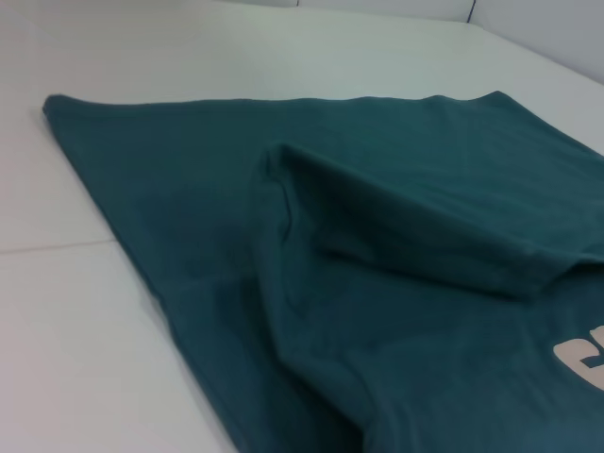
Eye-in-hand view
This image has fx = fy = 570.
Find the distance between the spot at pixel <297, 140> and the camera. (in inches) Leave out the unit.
19.4

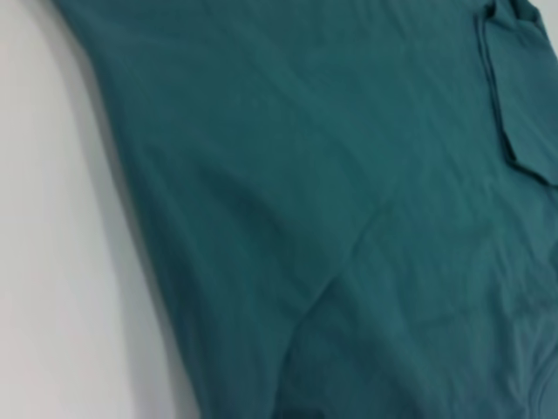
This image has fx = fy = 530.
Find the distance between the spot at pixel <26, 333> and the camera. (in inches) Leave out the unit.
6.6

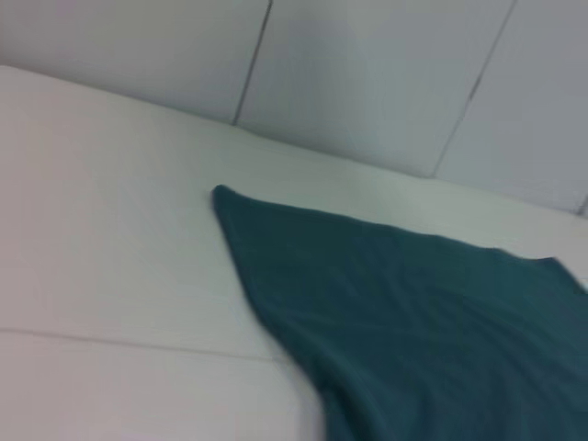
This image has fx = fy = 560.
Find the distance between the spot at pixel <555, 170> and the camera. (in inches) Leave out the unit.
44.1

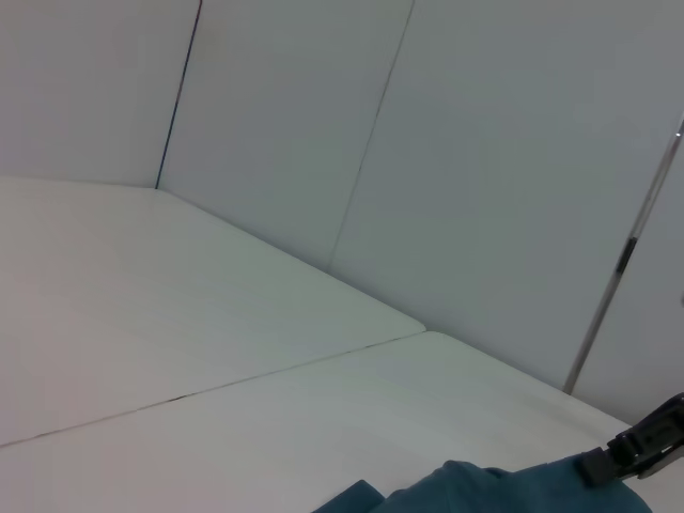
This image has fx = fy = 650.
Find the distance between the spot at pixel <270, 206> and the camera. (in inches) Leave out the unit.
40.9

